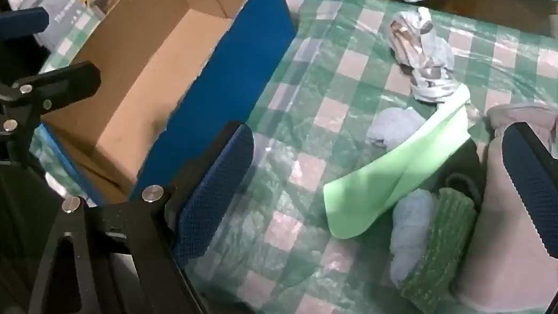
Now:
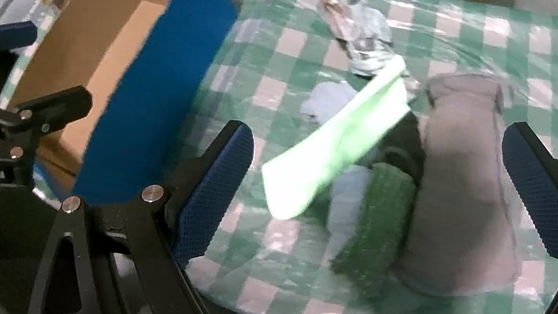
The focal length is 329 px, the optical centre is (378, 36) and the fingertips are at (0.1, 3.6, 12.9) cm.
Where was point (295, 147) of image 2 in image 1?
[358, 170]
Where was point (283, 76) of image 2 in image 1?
[345, 98]
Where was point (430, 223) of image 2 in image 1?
[486, 245]
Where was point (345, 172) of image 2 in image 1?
[409, 196]
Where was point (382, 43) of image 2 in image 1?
[447, 72]
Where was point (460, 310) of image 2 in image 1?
out of view
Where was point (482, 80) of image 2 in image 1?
[542, 112]
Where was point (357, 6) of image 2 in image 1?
[428, 35]
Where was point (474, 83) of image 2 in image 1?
[535, 115]
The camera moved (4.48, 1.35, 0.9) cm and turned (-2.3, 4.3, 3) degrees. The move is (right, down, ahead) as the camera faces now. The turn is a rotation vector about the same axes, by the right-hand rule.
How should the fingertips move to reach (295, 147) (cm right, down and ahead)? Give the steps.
Same point in image 1: (358, 170)
Lens distortion: too large to triangulate
Depth ~ 28.8 cm
Right of the camera ~ -7.8 cm
Down from the camera ~ 10.3 cm
From the fingertips = (right, down, depth) - fingertips = (-7.8, 10.3, 28.8) - (0.1, 3.6, 12.9) = (-7.9, 6.7, 15.9) cm
Between the fingers? no
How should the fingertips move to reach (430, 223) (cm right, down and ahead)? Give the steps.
Same point in image 1: (486, 245)
Lens distortion: too large to triangulate
Depth ~ 23.6 cm
Right of the camera ~ 4.2 cm
Down from the camera ~ 15.3 cm
From the fingertips = (right, down, depth) - fingertips = (4.2, 15.3, 23.6) - (0.1, 3.6, 12.9) = (4.1, 11.7, 10.7) cm
Between the fingers? no
